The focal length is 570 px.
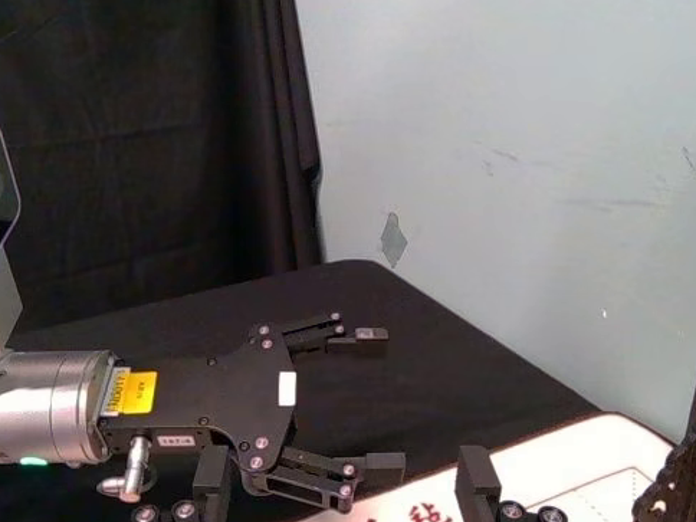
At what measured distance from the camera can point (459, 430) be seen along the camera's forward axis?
431 millimetres

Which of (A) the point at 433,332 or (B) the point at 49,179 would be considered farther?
(B) the point at 49,179

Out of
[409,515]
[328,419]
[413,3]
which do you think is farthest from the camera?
[413,3]

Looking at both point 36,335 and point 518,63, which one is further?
point 36,335

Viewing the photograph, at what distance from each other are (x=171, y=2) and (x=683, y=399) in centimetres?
77.0

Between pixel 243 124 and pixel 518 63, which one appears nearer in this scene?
pixel 518 63

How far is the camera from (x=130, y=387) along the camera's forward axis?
0.898ft

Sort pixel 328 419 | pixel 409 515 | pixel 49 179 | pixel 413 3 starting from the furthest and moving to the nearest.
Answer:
pixel 49 179
pixel 413 3
pixel 328 419
pixel 409 515

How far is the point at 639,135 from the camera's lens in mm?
381

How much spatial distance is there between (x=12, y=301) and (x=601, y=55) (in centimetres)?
38.5

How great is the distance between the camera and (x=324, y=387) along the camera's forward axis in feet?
1.64

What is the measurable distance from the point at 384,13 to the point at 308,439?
17.83 inches

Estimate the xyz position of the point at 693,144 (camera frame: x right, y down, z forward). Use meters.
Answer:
(0.206, -0.069, 0.350)

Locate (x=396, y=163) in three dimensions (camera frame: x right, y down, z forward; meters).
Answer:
(0.056, -0.114, 0.671)

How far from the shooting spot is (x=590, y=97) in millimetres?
410

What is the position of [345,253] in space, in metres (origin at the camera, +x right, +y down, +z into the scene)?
(-0.004, -0.010, 0.865)

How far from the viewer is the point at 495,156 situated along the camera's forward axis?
0.51 metres

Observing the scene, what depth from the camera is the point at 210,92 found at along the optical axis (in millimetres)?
854

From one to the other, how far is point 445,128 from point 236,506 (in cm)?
39.6

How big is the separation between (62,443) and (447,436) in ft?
0.90

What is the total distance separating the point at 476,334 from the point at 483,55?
259mm

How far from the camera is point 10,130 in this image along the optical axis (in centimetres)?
72.8

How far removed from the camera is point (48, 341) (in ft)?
2.08
